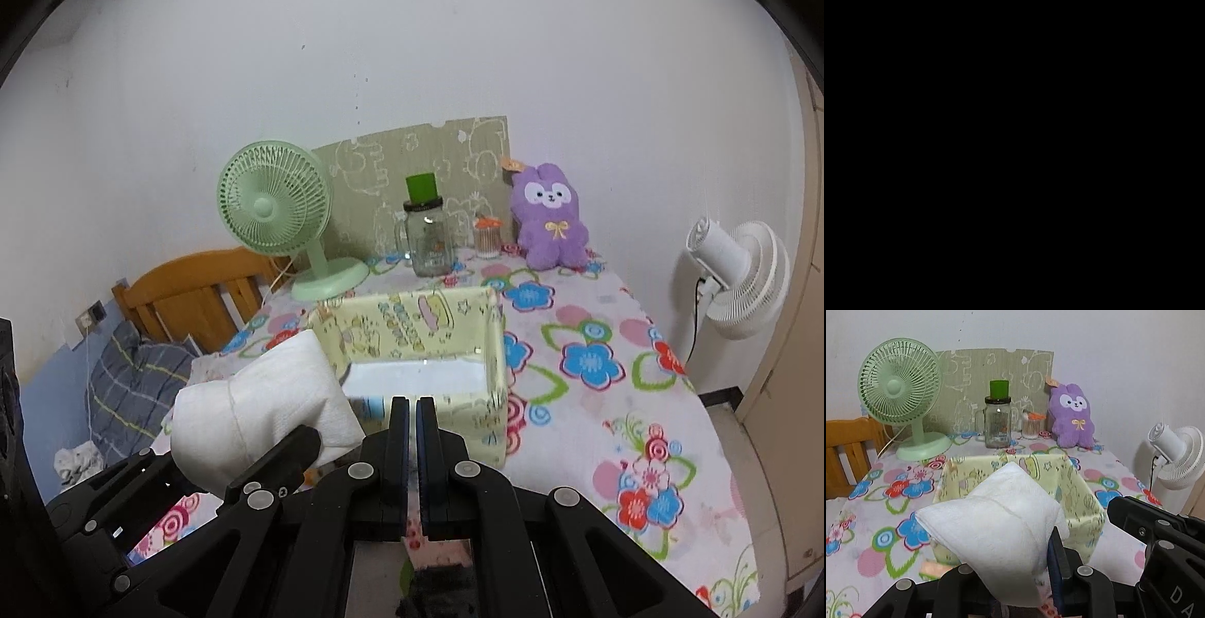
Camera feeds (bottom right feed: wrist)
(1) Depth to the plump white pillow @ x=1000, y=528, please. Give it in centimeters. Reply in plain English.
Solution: The plump white pillow @ x=1000, y=528 has a depth from the camera of 9.0cm.
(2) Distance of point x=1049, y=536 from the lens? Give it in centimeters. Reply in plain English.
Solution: From the viewpoint of this photo, point x=1049, y=536 is 10.6cm away.
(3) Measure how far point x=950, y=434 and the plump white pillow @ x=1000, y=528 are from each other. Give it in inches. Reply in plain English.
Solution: Point x=950, y=434 and the plump white pillow @ x=1000, y=528 sit about 25.1in from each other.
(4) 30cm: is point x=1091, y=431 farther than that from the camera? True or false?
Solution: True
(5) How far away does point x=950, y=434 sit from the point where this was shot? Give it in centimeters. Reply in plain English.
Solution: The range from the camera to point x=950, y=434 is 67.6cm.
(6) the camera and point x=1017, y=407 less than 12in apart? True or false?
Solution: False
